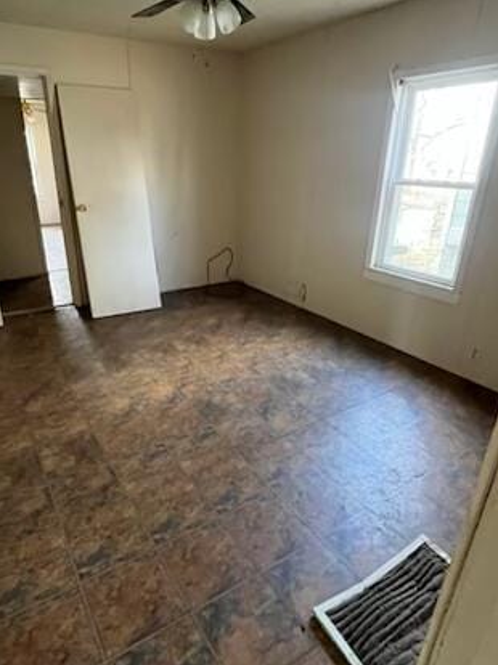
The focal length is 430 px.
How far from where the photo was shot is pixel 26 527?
1768 mm

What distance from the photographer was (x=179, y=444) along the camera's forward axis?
2.32m

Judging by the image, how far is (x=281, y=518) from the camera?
190cm

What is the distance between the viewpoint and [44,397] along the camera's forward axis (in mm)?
2675

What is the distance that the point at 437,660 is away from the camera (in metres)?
0.52

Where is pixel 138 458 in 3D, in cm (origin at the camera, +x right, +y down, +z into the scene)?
(-57, 65, 220)

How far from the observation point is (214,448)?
7.54ft

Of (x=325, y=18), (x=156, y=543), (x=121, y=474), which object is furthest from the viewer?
(x=325, y=18)

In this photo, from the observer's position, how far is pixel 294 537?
1.81 metres

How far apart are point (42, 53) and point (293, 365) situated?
10.5 ft

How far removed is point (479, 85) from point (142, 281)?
300cm

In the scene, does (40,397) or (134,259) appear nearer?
(40,397)

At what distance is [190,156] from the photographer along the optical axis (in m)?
4.47

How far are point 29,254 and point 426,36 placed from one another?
4.64 metres

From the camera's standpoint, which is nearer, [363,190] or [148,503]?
[148,503]

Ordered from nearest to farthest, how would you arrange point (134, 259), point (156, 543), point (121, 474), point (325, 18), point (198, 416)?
point (156, 543) → point (121, 474) → point (198, 416) → point (325, 18) → point (134, 259)

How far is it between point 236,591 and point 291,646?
25cm

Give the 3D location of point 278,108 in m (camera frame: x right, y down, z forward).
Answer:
(0.26, -2.11, 4.11)

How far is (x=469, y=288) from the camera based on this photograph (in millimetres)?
2963

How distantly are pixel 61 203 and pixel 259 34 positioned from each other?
7.45 ft

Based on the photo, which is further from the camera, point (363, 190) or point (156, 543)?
point (363, 190)

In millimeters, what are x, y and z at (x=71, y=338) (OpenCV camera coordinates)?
(-1499, 48, 3531)

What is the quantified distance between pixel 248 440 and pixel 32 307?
292 cm
